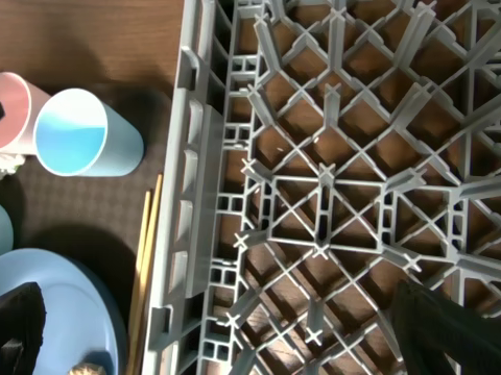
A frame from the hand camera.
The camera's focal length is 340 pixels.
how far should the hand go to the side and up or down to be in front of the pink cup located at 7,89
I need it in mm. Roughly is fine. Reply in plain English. Needs 204 mm left and 22 mm up to point at the pink cup located at 7,89.
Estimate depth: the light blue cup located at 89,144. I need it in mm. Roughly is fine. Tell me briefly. Estimated at 344 mm.
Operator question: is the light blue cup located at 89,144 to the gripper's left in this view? Yep.
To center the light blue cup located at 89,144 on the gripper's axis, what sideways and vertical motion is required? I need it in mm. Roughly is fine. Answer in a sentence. In gripper coordinates, pointing the fingers straight at the light blue cup located at 89,144 calls for a shift of 134 mm left and 33 mm down.
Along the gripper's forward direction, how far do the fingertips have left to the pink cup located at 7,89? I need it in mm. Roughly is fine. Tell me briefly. 257 mm from the fingertips.
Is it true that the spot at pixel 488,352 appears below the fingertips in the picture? Yep.
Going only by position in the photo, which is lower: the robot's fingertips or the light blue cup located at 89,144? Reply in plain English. The robot's fingertips are lower in the photo.
